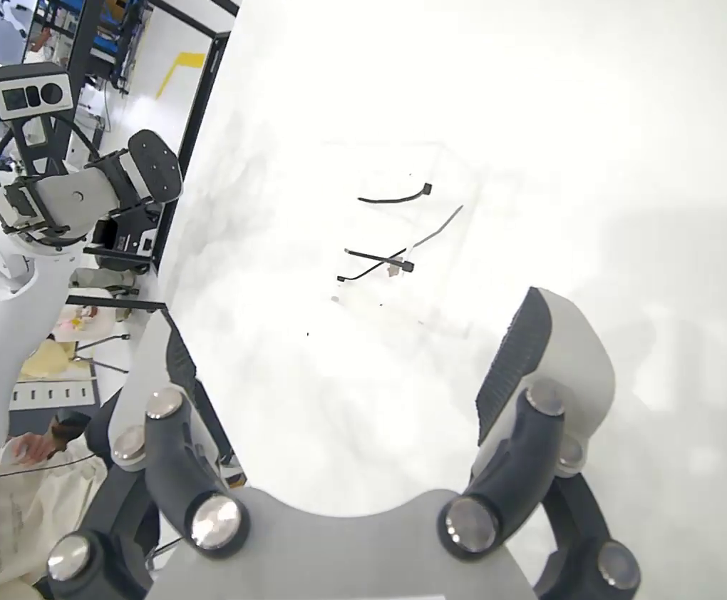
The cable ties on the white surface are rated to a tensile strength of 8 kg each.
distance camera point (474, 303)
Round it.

7 inches.

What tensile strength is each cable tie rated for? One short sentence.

Each cable tie is rated for 8 kg.

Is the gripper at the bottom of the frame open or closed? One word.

Open

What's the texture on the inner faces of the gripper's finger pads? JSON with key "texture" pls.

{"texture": "ridged"}

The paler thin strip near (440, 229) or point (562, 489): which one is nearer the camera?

Point (562, 489).

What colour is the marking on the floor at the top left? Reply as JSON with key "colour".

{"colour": "yellow"}

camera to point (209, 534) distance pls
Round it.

2 inches.

